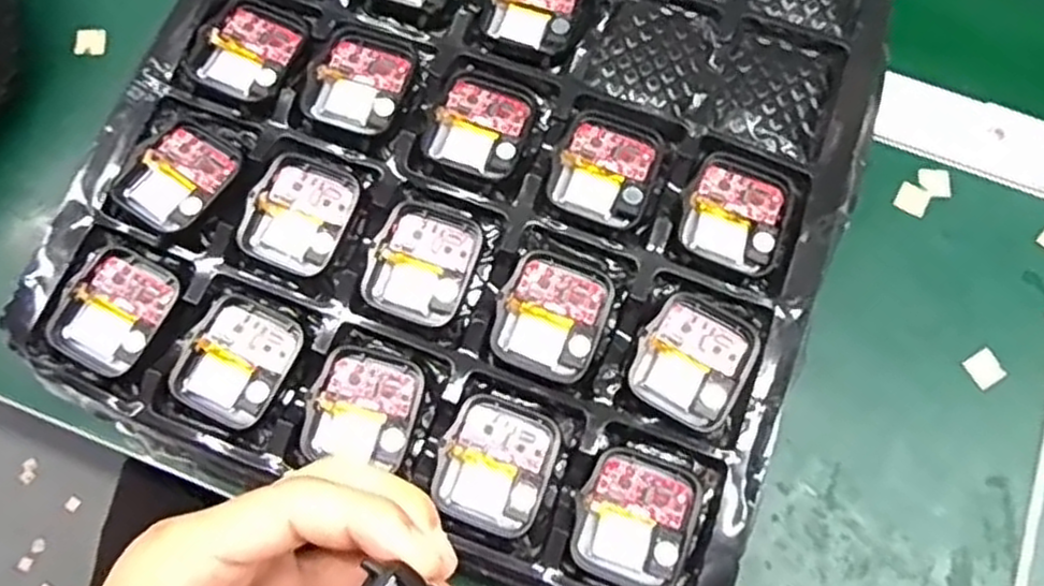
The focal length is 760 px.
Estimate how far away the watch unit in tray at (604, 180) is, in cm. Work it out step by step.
Edges: (556, 156), (650, 189)
Actual span ≈ 3.7 cm
Apparent span = sqrt((650 - 556)^2 + (189 - 156)^2) = 100 px
Distance = focal length * actual span / apparent span = 760 * 3.7 / 100 = 28.1 cm
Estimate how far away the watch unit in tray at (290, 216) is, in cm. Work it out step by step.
Edges: (319, 161), (274, 267)
Actual span ≈ 4.3 cm
Apparent span = sqrt((319 - 274)^2 + (267 - 161)^2) = 115 px
Distance = focal length * actual span / apparent span = 760 * 4.3 / 115 = 28.4 cm
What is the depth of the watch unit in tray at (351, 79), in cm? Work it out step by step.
Edges: (312, 69), (401, 100)
Actual span ≈ 3.7 cm
Apparent span = sqrt((401 - 312)^2 + (100 - 69)^2) = 94 px
Distance = focal length * actual span / apparent span = 760 * 3.7 / 94 = 29.9 cm
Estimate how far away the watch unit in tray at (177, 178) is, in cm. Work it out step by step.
Edges: (210, 134), (141, 222)
Actual span ≈ 4.2 cm
Apparent span = sqrt((210 - 141)^2 + (222 - 134)^2) = 112 px
Distance = focal length * actual span / apparent span = 760 * 4.2 / 112 = 28.5 cm
